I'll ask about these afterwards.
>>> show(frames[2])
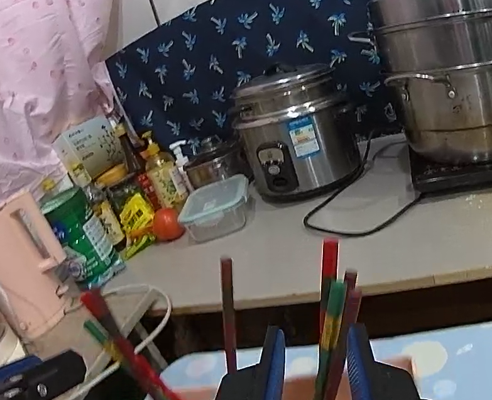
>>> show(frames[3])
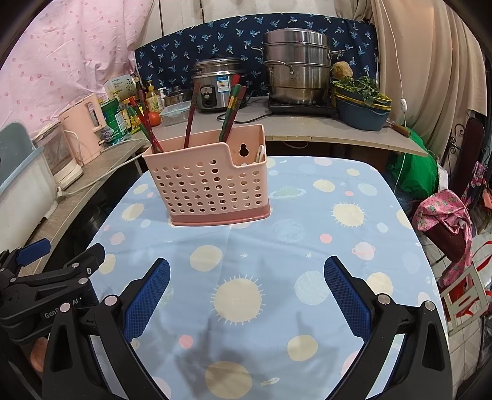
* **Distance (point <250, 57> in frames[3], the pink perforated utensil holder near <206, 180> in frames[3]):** 37.0 inches
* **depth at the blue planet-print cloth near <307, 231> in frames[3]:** 11.6 inches
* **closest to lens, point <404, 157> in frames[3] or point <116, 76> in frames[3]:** point <404, 157> in frames[3]
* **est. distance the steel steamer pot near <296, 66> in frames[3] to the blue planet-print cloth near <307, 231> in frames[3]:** 23.4 inches
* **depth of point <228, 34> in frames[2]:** 39.2 inches
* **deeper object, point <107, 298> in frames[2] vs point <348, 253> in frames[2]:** point <107, 298> in frames[2]
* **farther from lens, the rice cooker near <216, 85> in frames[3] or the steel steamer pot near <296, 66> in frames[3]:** the rice cooker
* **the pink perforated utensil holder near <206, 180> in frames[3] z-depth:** 10.9 inches
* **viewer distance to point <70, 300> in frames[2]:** 28.1 inches
